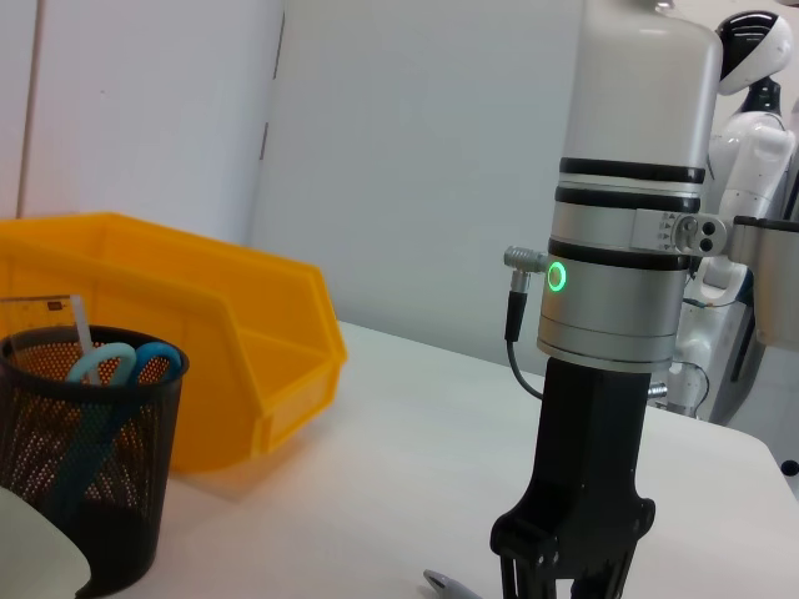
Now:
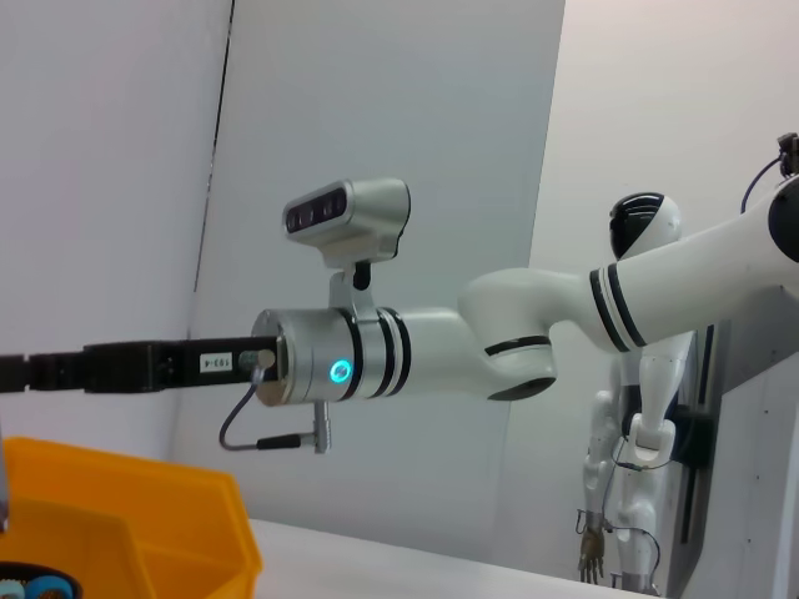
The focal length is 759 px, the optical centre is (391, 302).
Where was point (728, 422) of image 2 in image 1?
out of view
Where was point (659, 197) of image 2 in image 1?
[772, 17]
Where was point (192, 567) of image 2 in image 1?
[280, 352]
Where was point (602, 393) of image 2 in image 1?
hidden
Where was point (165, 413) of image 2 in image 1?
[242, 207]
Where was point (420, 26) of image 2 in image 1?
out of view
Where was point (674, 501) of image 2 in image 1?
[732, 340]
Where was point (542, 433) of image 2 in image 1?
hidden
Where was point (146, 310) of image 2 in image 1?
[227, 96]
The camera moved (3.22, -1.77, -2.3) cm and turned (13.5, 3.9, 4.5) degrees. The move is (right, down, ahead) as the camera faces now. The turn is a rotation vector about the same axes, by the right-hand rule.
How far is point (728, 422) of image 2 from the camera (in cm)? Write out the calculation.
In image 1: out of view, so can't triangulate
Depth by eye ~ 189.4 cm
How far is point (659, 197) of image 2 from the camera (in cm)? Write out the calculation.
In image 1: (772, 17)
Lens distortion: small
With the camera's turn undone = (772, 17) rotated by (-13.5, -3.9, -4.5) degrees = (674, 189)
Parallax in x = 674 - 659 = 15 px
Pixels from centre = 674 - 391 = 283 px
Depth = (focal length * move right - pixels from centre * move ahead) / parallax = (759 * 3.22 - 283 * (-2.3)) / 15 = (2443.98 - (-650.9)) / 15 = 3094.88 / 15 = 206.3 cm
